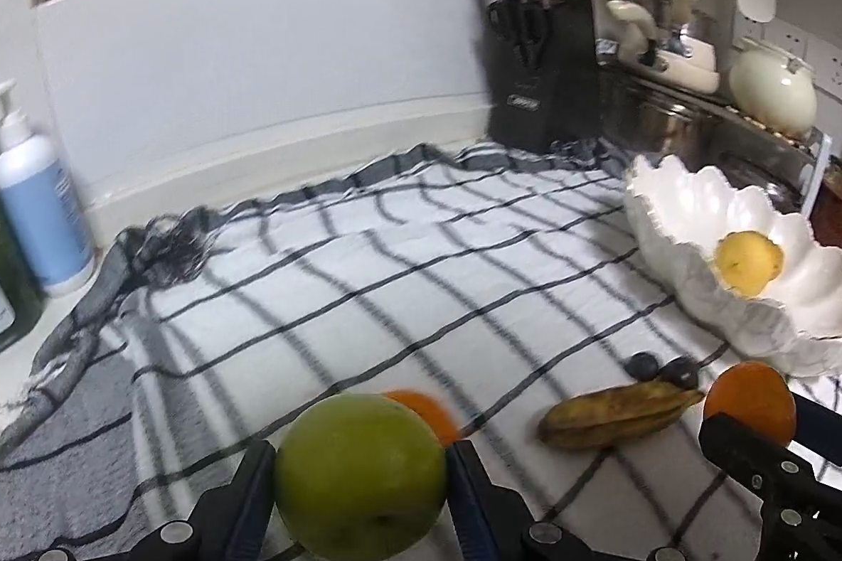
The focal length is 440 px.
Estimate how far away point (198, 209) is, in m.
0.358
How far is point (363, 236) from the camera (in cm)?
33.8
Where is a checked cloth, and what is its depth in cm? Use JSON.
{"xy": [485, 281], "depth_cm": 29.8}
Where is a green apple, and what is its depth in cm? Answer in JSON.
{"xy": [358, 470], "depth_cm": 9.8}
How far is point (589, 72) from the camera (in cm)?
43.3
